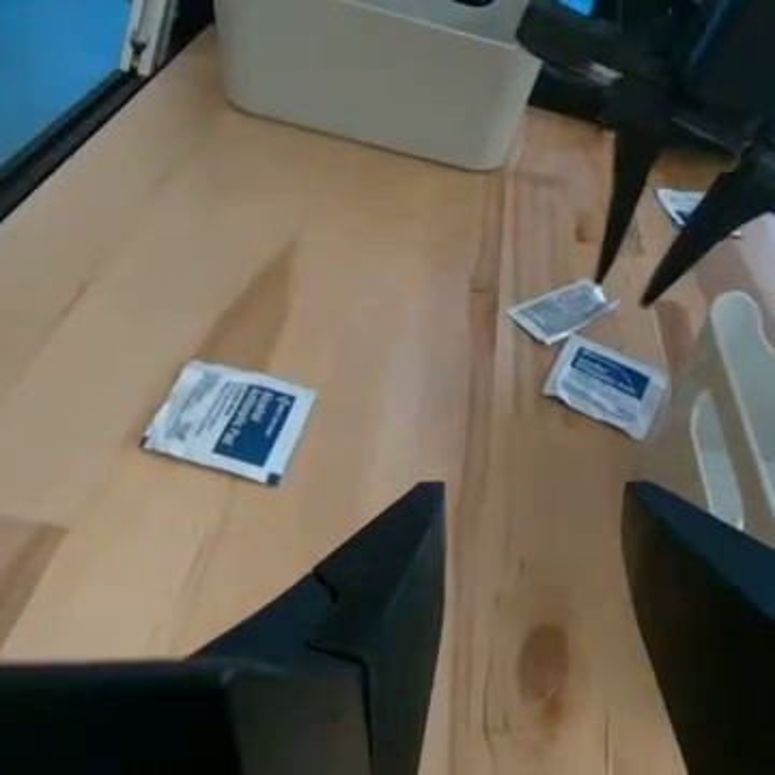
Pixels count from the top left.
Question for the scene: gripper goes 200 mm ahead in its facing direction — is the stray packet @ <229, 423> still beyond it? Format: JSON
Answer:
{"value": false}
What left-right shift would put the TCP in line with the stray packet @ <229, 423> (millimetres)? Format: JSON Use signs: + is right.
Answer:
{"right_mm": -104}
